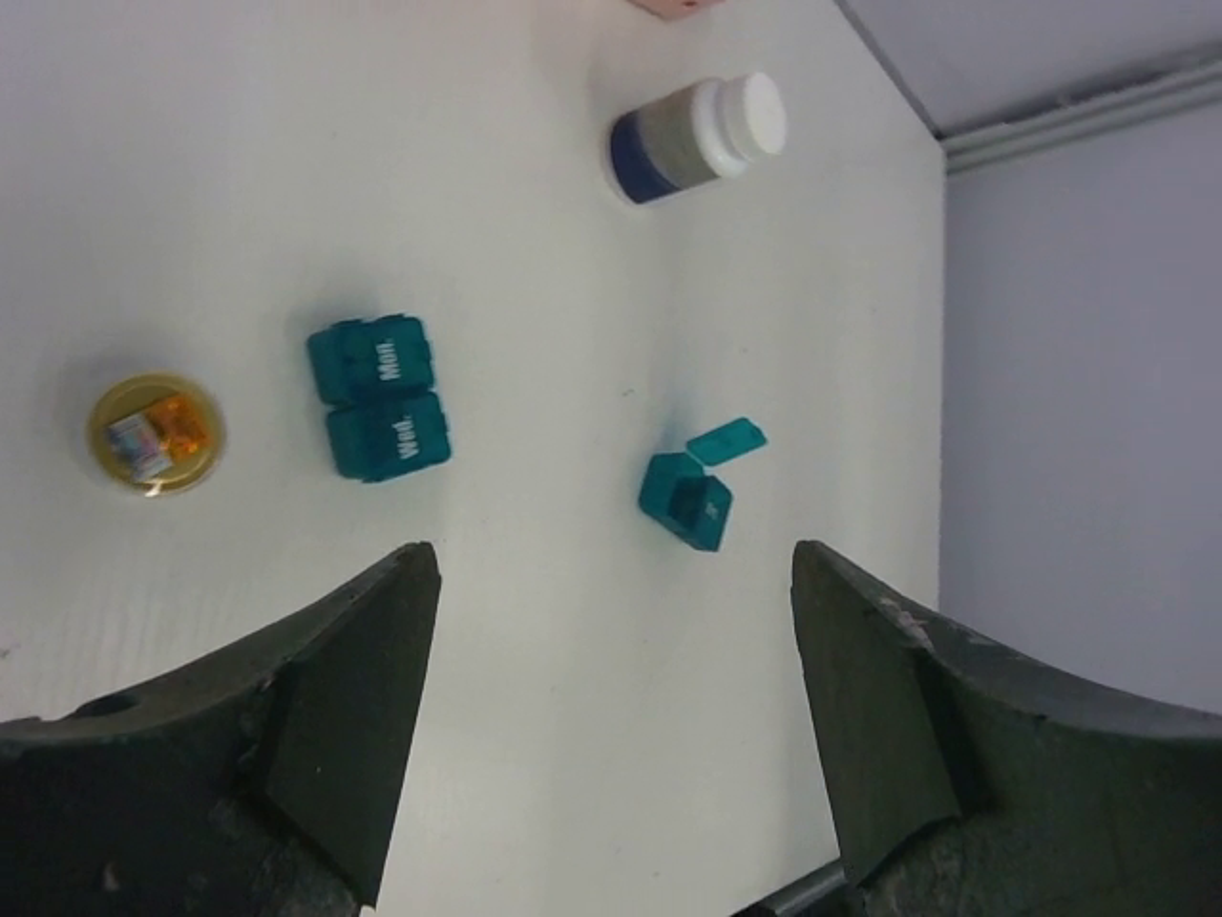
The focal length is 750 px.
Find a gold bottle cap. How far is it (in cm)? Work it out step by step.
Position in the image: (155, 428)
Edge pixels: (129, 379), (183, 488)
Size in pixels = sqrt((183 - 129)^2 + (488 - 379)^2) = 122 px
Actual size ≈ 3.6 cm
Distance = focal length * actual size / size in pixels = 750 * 3.6 / 122 = 22.1 cm
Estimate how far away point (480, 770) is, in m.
0.324
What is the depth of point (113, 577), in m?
0.224
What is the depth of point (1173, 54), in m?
0.722
